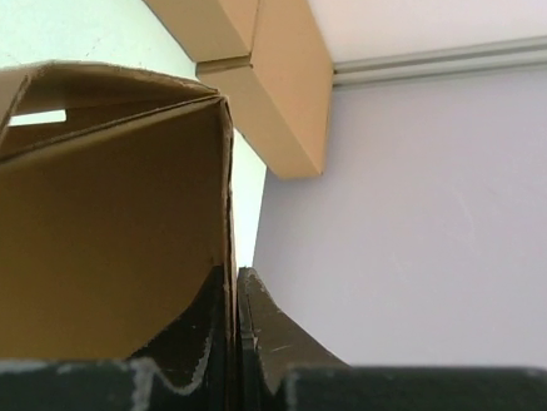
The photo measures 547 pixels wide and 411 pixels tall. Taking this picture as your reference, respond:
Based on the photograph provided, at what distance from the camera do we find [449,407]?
0.033 meters

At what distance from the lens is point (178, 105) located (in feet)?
0.460

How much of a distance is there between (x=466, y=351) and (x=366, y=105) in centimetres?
36.4

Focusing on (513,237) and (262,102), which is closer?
(262,102)

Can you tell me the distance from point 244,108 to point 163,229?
39.0cm

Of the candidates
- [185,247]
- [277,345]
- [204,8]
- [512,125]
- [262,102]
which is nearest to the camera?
[277,345]

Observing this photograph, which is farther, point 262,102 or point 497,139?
point 497,139

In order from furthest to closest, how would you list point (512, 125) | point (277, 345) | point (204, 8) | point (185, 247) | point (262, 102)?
point (512, 125), point (262, 102), point (204, 8), point (185, 247), point (277, 345)

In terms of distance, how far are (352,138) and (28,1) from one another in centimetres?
50.6

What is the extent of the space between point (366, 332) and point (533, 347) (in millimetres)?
184

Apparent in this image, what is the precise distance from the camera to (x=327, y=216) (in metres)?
0.695

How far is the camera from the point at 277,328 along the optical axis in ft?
0.307

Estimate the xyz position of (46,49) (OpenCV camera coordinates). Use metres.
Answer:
(-0.148, -0.102, 0.311)

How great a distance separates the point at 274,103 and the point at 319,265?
9.74 inches

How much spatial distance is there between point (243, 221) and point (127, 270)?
0.425m

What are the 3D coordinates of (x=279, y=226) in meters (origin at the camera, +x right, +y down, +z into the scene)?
(0.008, 0.030, 0.712)

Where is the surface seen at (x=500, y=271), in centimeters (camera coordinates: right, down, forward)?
(26.8, 7.8, 59.7)

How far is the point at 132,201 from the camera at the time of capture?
162 millimetres

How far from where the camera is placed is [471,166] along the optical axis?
0.654m

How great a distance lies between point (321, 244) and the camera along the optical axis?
68.3 cm

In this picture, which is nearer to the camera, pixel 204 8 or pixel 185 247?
pixel 185 247

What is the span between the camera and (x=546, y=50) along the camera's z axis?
0.656 meters

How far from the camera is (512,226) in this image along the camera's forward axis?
61.1 centimetres
